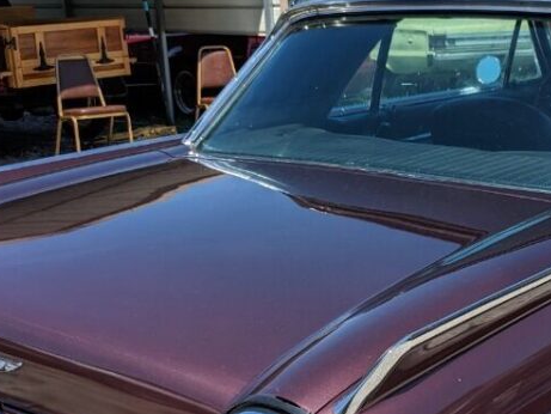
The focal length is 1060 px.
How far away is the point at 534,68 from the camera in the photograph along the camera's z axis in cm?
313

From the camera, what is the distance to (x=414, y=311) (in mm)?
1886

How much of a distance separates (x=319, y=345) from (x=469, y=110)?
4.51ft

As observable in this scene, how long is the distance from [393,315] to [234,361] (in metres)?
0.29

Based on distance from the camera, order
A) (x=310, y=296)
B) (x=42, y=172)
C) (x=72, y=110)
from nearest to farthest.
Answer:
1. (x=310, y=296)
2. (x=42, y=172)
3. (x=72, y=110)

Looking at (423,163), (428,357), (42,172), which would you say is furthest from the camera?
(42,172)

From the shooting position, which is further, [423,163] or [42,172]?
[42,172]

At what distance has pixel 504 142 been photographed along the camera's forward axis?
2.85 meters

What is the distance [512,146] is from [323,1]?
1.02m

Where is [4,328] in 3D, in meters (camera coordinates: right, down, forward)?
(-0.53, 0.24, 2.22)

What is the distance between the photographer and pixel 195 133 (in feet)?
11.7

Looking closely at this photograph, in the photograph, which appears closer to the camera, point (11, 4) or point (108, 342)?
point (108, 342)

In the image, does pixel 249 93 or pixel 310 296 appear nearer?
pixel 310 296

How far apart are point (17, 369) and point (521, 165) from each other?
1.34 m

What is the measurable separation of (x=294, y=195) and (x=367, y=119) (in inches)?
21.5

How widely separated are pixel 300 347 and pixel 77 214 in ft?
3.88

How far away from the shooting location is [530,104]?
2.94 metres

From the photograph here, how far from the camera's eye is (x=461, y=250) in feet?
7.29

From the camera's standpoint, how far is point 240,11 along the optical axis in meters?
12.1

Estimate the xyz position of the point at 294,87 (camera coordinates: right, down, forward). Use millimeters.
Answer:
(64, -378, 3405)

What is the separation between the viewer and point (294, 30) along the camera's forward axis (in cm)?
358

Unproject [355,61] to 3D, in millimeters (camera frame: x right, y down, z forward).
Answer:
(256, -462, 3378)

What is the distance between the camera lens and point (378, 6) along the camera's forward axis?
11.1 feet
